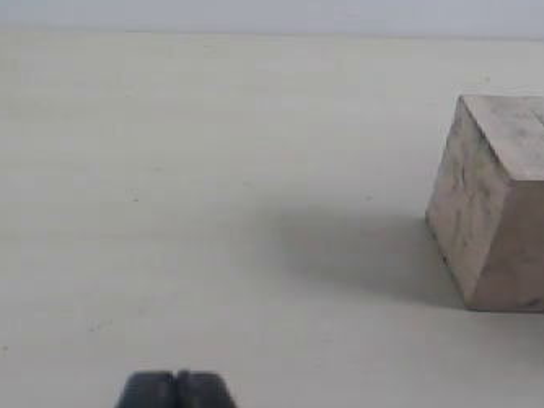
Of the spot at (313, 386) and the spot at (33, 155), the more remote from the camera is the spot at (33, 155).
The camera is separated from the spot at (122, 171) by 48.4 cm.
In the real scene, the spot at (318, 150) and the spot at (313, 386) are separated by 20.9 cm, point to point.
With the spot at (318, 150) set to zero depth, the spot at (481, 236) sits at -13.5 cm.
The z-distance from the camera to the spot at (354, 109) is 57.8 cm.
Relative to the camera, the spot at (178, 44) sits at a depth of 64.9 cm.
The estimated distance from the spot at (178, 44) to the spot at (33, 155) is 20.1 cm.
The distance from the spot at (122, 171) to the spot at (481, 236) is 21.3 cm.
